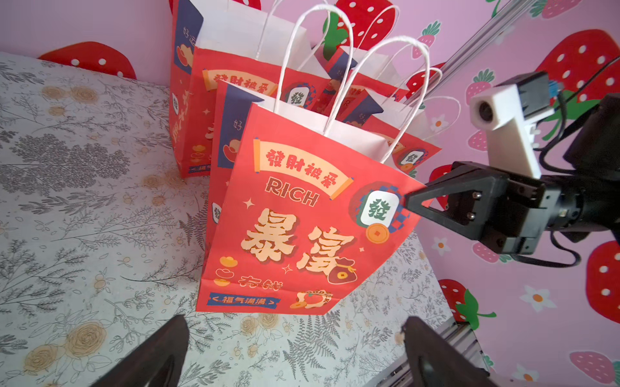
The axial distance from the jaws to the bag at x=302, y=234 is 13.5cm.
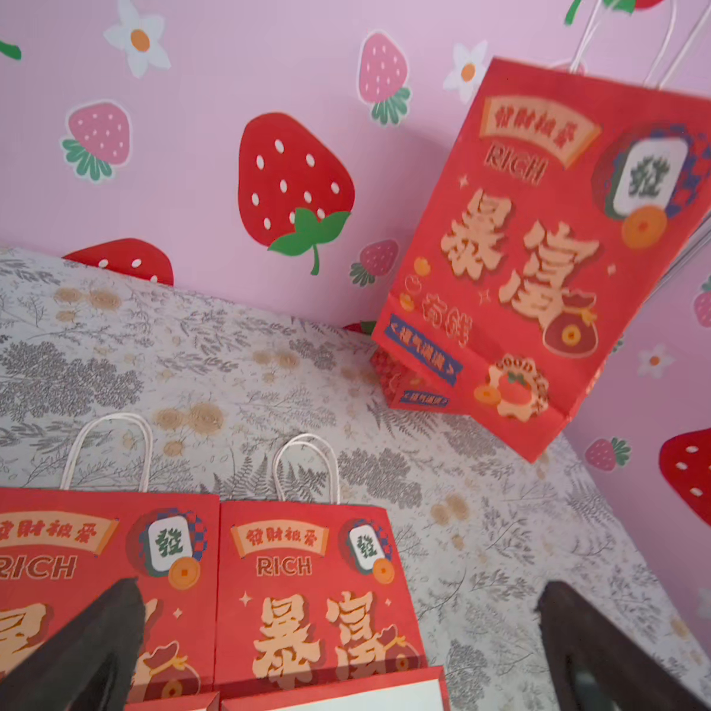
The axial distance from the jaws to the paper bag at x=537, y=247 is 27.3cm.
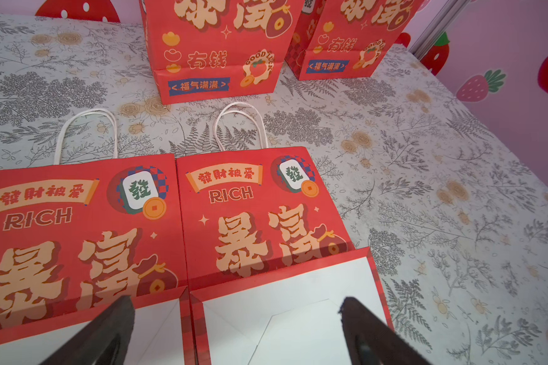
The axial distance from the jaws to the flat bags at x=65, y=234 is 11.2cm.
